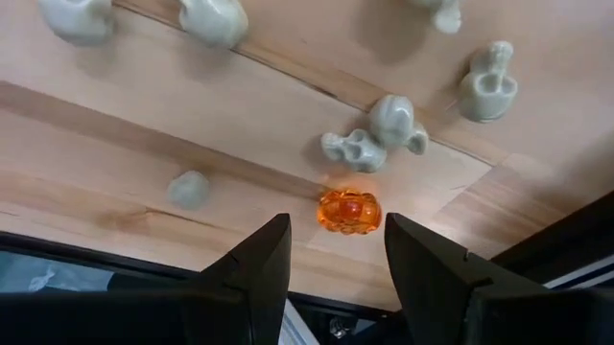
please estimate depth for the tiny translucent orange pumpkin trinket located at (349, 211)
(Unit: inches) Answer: 4.3in.
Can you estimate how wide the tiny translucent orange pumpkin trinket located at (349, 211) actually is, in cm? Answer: 2.3cm.
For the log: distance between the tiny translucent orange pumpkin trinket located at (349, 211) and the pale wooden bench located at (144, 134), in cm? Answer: 7.2cm.
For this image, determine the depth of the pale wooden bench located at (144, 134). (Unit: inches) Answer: 3.8in.
